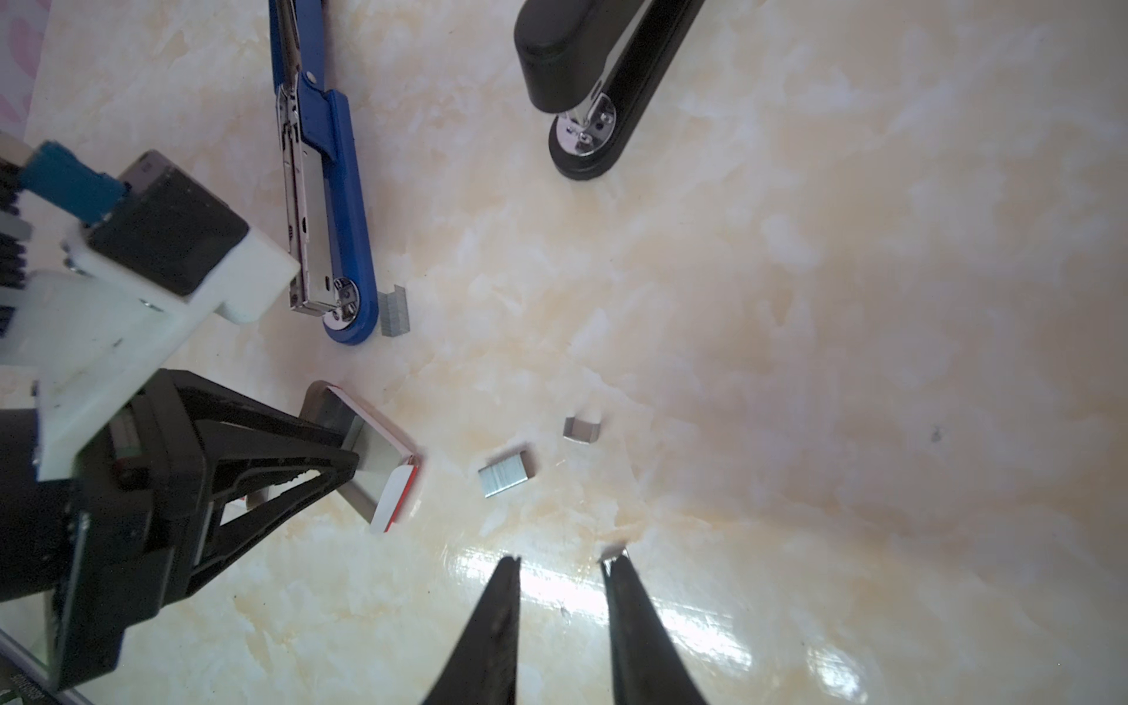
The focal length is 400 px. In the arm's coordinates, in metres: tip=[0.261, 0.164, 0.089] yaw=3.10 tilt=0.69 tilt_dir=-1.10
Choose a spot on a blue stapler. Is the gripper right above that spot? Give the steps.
Blue stapler: pixel (341, 201)
Where the gripper would land: (626, 501)
Gap right in the picture: about -0.164 m
Gap up in the picture: about 0.151 m
Picture right, in the arm's axes = (cos(yaw), sin(yaw)) = (cos(3.10), sin(3.10)) = (-0.999, 0.042)
Picture up, in the arm's axes = (-sin(yaw), cos(yaw)) = (-0.042, -0.999)
Move = gap right * picture right + gap up * picture up = -0.164 * (-0.999, 0.042) + 0.151 * (-0.042, -0.999) = (0.157, -0.158) m
Goal = tip + move = (0.261, 0.164) + (0.157, -0.158) = (0.418, 0.006) m
Length of the move = sqrt(0.157^2 + (-0.158)^2) = 0.223 m
Lined up (within 0.02 m)? 0.223 >= 0.02, so no
